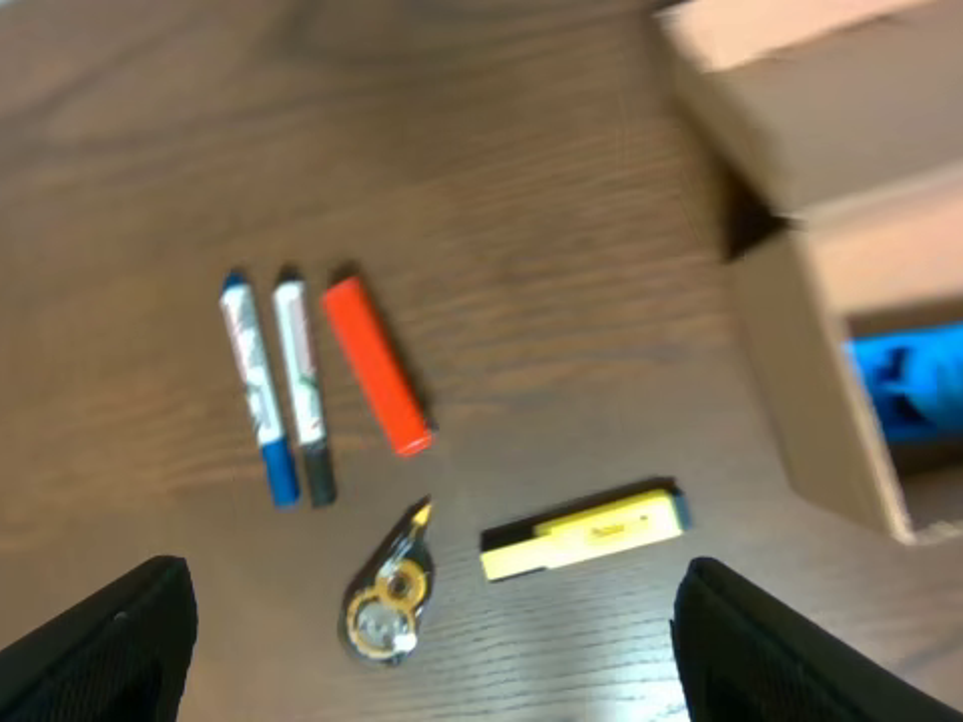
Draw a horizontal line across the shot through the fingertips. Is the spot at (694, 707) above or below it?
below
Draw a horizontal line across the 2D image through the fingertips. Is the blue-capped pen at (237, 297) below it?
no
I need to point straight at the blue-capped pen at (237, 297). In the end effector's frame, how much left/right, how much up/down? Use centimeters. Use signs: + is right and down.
(-11.3, 6.4)
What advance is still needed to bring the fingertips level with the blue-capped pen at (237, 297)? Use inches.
11.5
